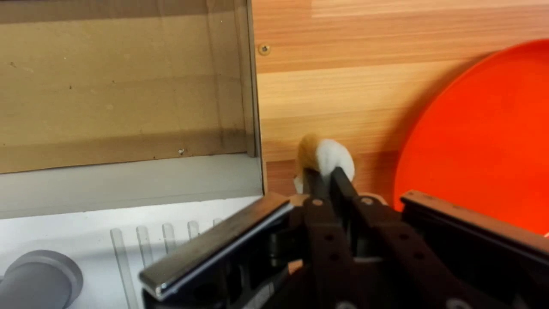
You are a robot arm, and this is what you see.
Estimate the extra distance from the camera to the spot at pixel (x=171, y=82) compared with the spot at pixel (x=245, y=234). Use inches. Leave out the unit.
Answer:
7.6
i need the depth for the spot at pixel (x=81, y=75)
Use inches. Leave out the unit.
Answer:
11.4
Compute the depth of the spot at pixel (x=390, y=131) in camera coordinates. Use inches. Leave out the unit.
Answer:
8.9
